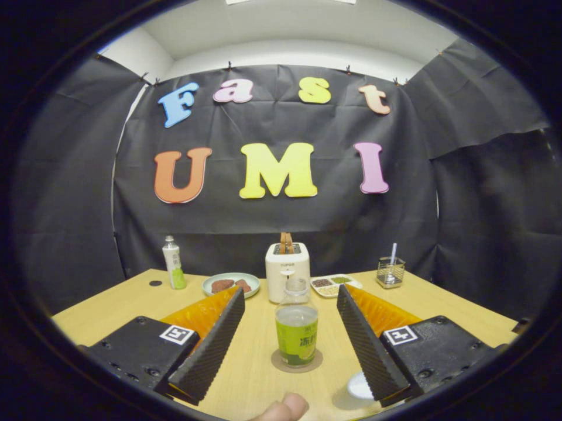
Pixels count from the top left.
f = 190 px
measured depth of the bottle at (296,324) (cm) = 20.6
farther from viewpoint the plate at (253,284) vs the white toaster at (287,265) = plate
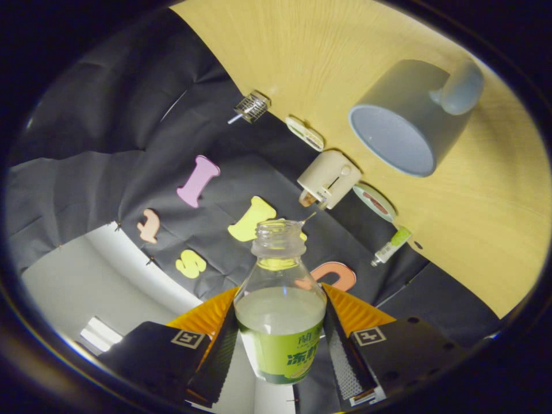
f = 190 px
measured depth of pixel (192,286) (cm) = 110.3
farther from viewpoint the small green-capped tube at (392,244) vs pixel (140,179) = pixel (140,179)
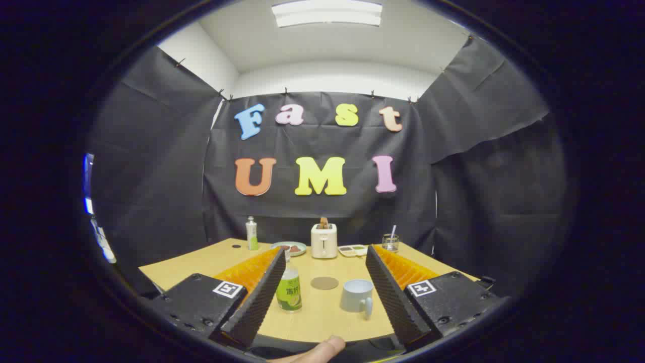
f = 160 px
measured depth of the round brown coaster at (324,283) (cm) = 44.7
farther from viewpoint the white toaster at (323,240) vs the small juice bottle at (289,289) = white toaster
